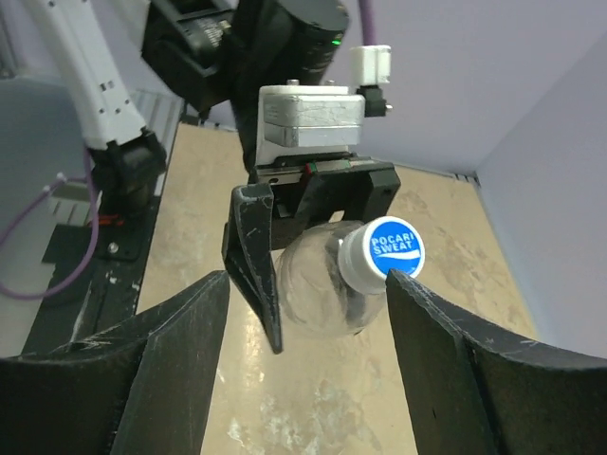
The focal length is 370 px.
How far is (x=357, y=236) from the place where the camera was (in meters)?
0.167

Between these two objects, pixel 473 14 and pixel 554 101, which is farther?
pixel 554 101

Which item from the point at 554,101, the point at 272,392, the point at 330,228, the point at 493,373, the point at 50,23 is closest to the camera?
the point at 493,373

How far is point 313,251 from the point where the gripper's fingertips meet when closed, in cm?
6.0

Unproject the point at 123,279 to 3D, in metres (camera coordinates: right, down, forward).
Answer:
(-0.261, 0.064, 0.517)

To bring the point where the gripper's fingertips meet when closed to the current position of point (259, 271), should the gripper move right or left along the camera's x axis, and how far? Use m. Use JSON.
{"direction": "left", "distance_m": 0.031}

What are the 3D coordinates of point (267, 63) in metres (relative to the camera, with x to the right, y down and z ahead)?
(-0.028, -0.110, 0.240)

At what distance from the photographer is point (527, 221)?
31.55 inches

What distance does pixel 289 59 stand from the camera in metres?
0.234

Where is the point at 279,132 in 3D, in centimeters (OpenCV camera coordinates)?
(-1.5, -4.9, 18.2)

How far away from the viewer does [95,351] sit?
0.227 feet

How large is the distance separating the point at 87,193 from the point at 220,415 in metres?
0.387

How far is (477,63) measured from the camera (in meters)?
0.739

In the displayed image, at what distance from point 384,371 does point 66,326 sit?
437 millimetres

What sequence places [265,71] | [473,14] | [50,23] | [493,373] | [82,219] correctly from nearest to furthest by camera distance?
1. [493,373]
2. [265,71]
3. [50,23]
4. [82,219]
5. [473,14]

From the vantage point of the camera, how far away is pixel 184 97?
287 mm

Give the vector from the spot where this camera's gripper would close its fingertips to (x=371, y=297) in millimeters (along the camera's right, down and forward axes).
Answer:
(33, 15, 44)

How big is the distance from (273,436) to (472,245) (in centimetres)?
56.1

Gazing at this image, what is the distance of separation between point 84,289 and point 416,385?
1.661 ft

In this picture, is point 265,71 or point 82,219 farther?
point 82,219

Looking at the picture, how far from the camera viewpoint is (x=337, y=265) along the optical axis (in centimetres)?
19.2

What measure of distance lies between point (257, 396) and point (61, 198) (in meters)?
0.410

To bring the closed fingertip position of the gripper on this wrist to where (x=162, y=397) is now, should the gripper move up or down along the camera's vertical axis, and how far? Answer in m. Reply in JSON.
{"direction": "down", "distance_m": 0.019}

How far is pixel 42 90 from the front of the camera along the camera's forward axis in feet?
2.177

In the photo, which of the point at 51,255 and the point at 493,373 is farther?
the point at 51,255

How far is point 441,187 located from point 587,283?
353 millimetres

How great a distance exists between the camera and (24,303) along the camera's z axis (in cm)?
45.7
